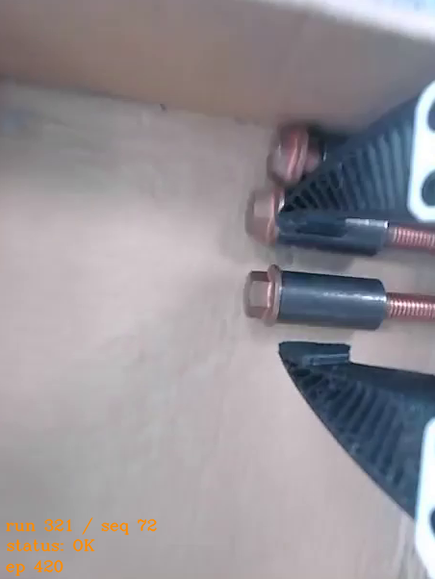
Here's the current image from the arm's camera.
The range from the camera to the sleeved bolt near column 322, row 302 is 6.0 inches.
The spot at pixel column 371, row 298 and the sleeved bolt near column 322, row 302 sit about 0.7 inches from each other.
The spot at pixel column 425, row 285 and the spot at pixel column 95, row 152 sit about 5.4 inches from each other.
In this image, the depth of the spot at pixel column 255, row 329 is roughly 6.6 inches.
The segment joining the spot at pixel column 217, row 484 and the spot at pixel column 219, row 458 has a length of 0.4 inches.
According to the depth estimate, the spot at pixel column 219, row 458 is 6.7 inches from the camera.
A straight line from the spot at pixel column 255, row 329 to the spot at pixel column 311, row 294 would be 1.1 inches long.
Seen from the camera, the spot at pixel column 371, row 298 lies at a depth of 6.1 inches.
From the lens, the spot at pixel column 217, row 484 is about 6.7 inches away.
